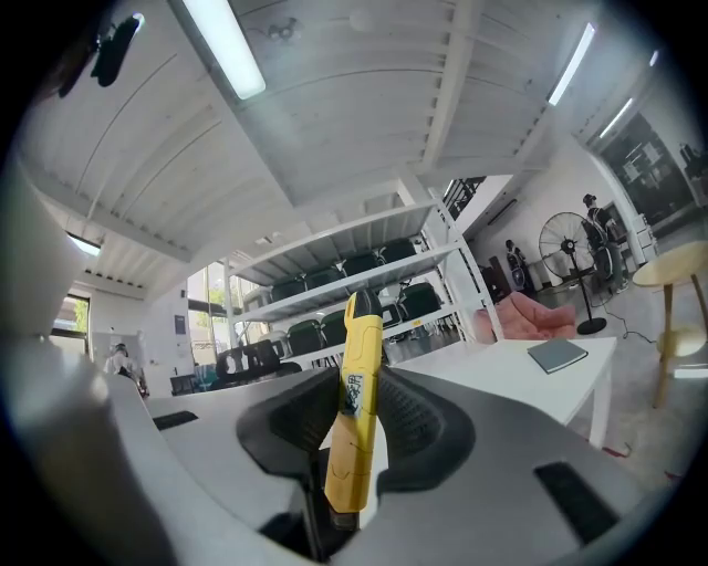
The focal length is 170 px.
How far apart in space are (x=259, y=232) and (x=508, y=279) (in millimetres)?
6415

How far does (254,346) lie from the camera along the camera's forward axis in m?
0.832

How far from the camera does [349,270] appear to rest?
138.0cm

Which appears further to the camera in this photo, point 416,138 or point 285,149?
point 416,138

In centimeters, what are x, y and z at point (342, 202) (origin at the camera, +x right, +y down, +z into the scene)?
(-20.7, -116.5, 216.6)

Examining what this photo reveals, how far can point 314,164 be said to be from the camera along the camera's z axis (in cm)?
173.8

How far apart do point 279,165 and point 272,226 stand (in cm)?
83.7

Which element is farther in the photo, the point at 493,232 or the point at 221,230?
the point at 493,232

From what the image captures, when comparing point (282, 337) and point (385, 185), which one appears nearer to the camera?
point (282, 337)

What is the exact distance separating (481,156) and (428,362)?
3410 mm

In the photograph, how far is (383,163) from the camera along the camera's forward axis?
78.47 inches

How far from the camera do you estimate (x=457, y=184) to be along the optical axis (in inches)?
174.78

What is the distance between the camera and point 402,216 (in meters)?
1.432

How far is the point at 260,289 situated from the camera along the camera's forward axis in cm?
143.2

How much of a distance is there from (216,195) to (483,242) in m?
6.939

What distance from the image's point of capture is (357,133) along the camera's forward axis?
4.901ft

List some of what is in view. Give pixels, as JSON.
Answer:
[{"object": "knife", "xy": [354, 415]}]

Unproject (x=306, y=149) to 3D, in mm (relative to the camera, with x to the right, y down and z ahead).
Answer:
(-565, -1541, 1528)
